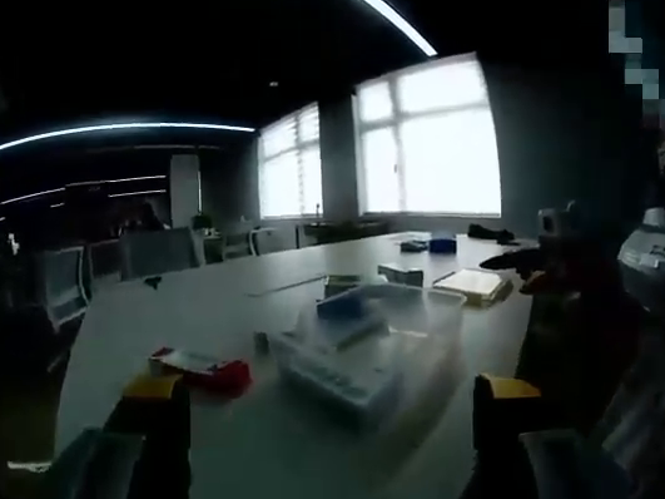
Depth of the spot at pixel (489,153) from the viewer?
Answer: 6.9 ft
Depth reading at the spot at pixel (547,143)?
Answer: 5.3 ft
Which is more close to camera, the spot at pixel (257,445) or the spot at pixel (291,177)?
Answer: the spot at pixel (257,445)
how about the spot at pixel (183,211), is it farther than 41 ft from the camera
Answer: no
